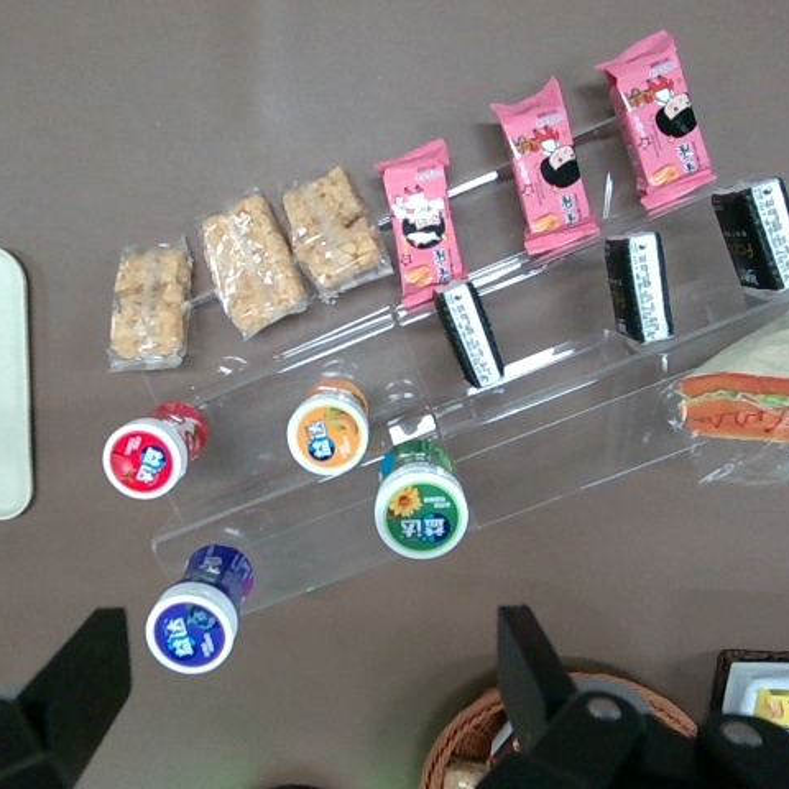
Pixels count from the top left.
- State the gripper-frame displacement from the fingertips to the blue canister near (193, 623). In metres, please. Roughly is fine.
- 0.09 m left, then 0.12 m down, then 0.22 m forward
